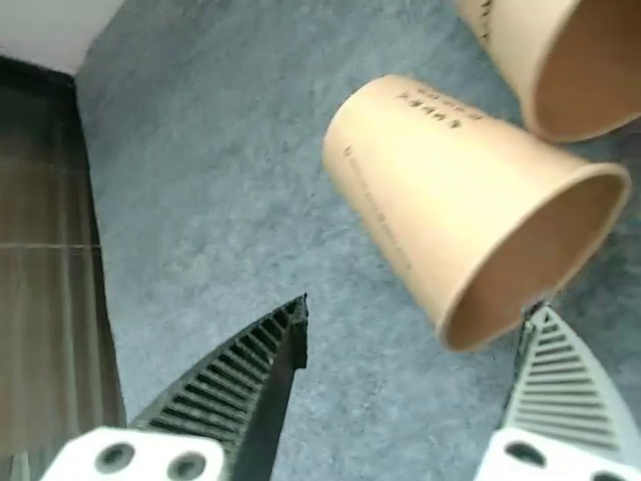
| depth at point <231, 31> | 11.9 in |
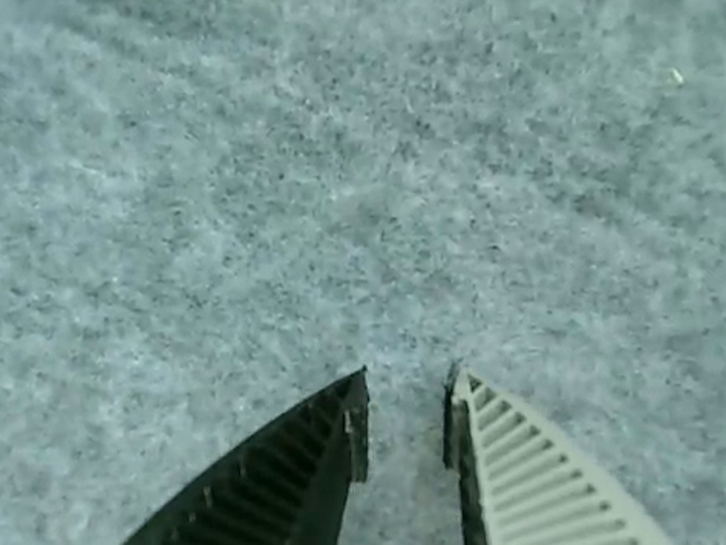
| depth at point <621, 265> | 4.8 in |
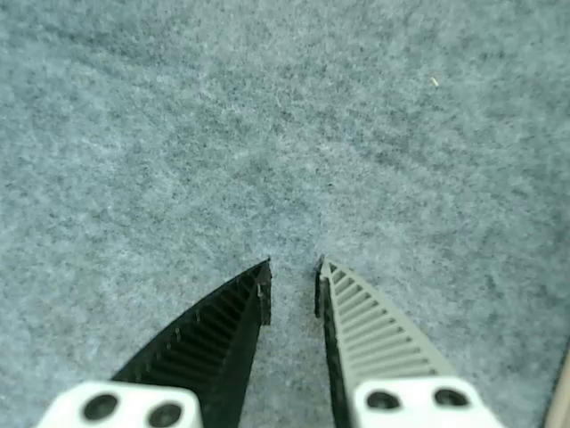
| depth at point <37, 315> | 5.2 in |
